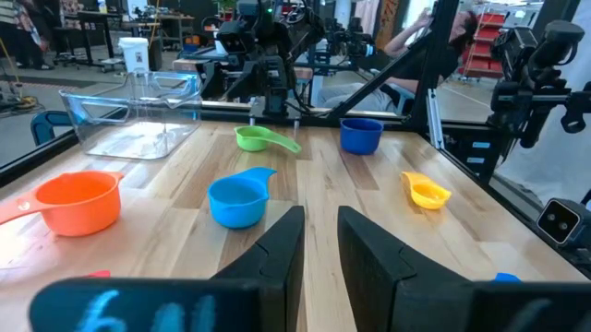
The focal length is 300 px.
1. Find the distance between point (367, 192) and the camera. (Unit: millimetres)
about 472 millimetres
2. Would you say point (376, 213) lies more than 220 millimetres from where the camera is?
yep
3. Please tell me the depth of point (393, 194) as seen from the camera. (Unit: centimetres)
about 47.5 centimetres
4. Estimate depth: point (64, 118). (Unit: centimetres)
about 56.6 centimetres
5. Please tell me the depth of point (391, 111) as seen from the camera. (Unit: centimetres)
about 83.2 centimetres
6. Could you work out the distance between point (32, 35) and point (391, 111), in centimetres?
about 540.6 centimetres
